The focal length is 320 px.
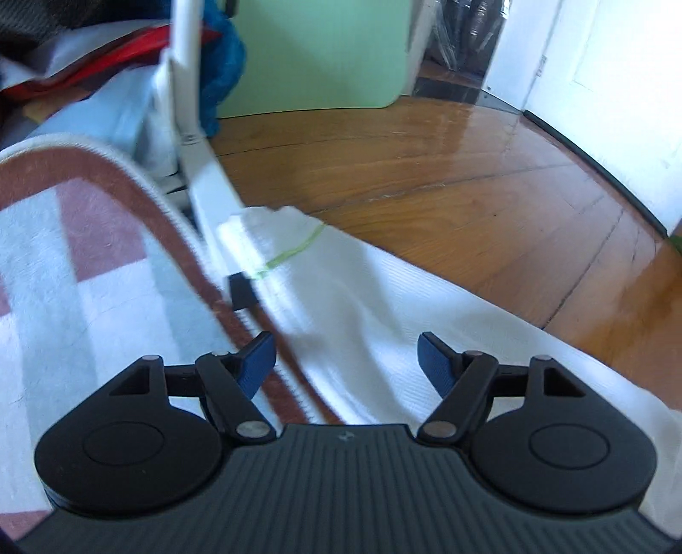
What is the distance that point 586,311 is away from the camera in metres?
0.266

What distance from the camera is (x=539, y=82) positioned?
904 mm

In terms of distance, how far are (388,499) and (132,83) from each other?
31.5cm

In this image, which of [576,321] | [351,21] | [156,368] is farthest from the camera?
[351,21]

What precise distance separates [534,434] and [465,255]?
9.57 inches

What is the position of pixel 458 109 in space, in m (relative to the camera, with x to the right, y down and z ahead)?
(0.291, -0.417, 0.715)

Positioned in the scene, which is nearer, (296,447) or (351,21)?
(296,447)

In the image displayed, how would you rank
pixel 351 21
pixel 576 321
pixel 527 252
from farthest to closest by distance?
pixel 351 21
pixel 527 252
pixel 576 321

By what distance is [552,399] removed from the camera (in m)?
0.064

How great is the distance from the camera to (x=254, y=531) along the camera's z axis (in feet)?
0.114

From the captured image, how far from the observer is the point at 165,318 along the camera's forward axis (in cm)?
16.7

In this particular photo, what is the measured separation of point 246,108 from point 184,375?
442 mm

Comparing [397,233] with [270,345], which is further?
[397,233]

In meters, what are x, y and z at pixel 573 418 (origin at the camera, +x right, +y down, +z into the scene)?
(0.055, 0.036, 0.056)

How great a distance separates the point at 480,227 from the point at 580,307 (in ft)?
0.476

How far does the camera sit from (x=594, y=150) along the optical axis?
30.60 inches

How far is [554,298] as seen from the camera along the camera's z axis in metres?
0.267

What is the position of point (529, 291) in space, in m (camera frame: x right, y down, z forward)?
(0.175, 0.021, 0.265)

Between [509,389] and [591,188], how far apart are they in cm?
80.2

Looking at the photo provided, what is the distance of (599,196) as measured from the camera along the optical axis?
1.882 feet

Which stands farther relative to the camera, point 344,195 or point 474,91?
point 474,91

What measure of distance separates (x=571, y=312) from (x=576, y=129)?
98.1 cm

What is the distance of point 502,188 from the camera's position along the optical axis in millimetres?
414
